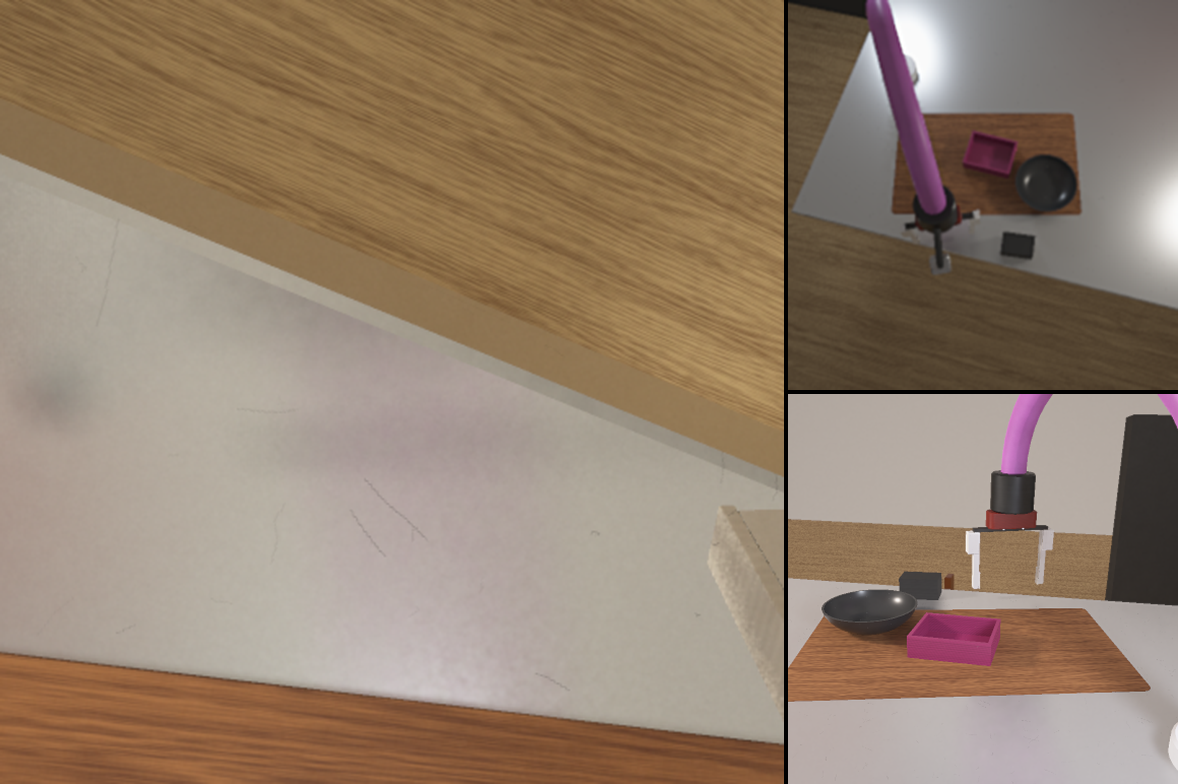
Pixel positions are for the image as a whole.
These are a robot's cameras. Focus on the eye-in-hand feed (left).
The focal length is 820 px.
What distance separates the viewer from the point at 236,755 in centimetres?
17.1

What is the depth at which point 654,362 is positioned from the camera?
899 mm

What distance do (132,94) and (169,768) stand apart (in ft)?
2.41

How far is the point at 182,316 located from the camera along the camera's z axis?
0.419 feet

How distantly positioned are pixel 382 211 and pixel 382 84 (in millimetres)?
121

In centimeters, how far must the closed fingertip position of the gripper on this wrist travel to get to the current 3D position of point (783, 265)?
85.6

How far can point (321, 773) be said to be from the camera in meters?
0.17

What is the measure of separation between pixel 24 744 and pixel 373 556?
0.09m

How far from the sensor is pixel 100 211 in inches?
4.76

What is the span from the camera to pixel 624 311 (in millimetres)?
873

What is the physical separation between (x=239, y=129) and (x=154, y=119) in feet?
0.27

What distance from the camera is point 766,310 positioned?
870 millimetres

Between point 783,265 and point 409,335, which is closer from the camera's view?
point 409,335

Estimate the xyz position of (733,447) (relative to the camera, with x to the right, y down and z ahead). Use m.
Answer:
(0.062, 0.010, 0.145)

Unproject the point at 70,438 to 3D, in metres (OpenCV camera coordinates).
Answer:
(-0.053, 0.008, 0.138)

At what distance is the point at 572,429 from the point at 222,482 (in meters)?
0.06

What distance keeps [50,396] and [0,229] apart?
2.7 cm

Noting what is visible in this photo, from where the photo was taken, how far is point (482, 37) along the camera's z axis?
0.75 m

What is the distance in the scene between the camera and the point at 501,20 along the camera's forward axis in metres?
0.75

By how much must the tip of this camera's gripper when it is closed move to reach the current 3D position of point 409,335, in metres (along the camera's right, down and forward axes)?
(0.010, -0.030, 0.012)

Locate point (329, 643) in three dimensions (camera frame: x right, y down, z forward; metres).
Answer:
(-0.012, 0.049, 0.158)
